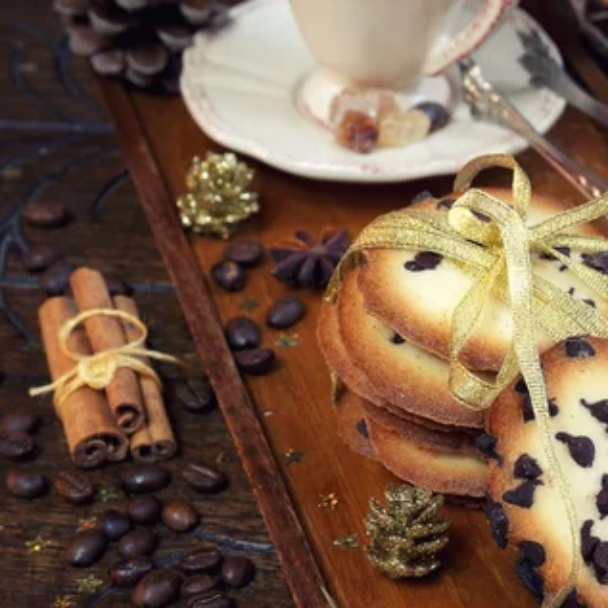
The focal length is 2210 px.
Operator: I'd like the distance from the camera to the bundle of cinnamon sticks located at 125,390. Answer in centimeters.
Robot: Measured from the camera, the bundle of cinnamon sticks located at 125,390 is 61.3 cm away.
